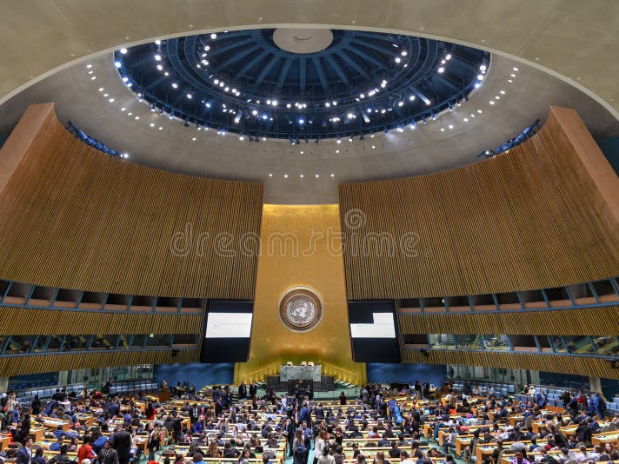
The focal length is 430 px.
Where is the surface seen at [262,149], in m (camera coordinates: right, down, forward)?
(-2.20, -3.88, 20.33)

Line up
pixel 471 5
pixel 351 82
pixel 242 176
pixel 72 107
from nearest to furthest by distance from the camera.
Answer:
pixel 471 5, pixel 72 107, pixel 351 82, pixel 242 176

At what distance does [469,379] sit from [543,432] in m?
10.2

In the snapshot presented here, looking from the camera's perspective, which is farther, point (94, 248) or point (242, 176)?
point (242, 176)

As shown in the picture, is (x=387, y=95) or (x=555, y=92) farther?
(x=387, y=95)

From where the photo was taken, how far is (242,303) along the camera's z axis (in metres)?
20.6

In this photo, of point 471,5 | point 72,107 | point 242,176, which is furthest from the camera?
point 242,176

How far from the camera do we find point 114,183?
1697cm

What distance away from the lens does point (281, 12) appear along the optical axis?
7.10 m

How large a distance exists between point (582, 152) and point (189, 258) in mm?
15778

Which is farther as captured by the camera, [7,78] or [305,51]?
[305,51]

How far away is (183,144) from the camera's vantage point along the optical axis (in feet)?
63.3

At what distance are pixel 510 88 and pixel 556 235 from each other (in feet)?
17.6

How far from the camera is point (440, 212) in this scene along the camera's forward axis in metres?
19.6

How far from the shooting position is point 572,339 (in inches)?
618

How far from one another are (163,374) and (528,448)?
16438 millimetres

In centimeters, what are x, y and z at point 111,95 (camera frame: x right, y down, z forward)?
(-715, -495, 1546)

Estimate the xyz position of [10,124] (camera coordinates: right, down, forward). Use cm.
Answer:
(-1027, -369, 1464)

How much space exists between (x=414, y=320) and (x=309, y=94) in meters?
11.5

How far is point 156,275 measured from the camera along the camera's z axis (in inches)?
743

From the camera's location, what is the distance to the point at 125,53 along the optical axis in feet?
47.5

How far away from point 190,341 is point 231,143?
9.73m

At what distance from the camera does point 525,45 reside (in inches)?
296
